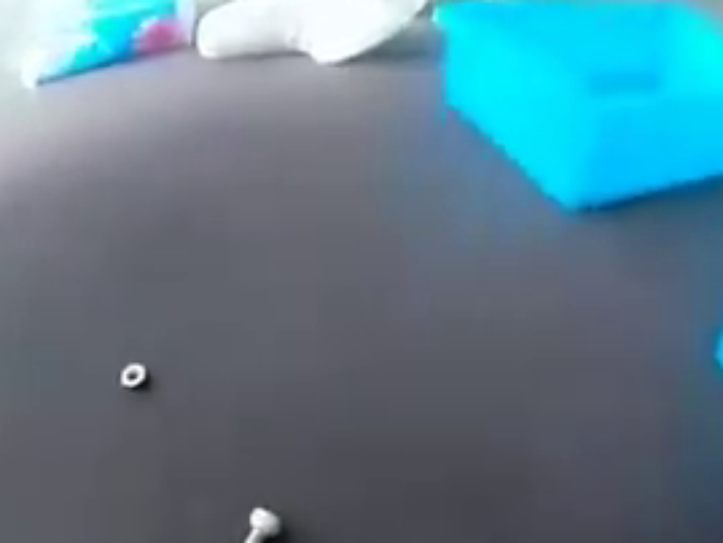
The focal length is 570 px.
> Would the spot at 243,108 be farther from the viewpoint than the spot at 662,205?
yes
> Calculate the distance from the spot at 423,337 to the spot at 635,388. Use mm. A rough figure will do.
67 mm
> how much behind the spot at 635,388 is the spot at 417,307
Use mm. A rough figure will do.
29 mm
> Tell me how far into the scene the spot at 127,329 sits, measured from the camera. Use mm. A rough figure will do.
186 mm
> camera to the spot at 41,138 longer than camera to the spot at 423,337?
yes
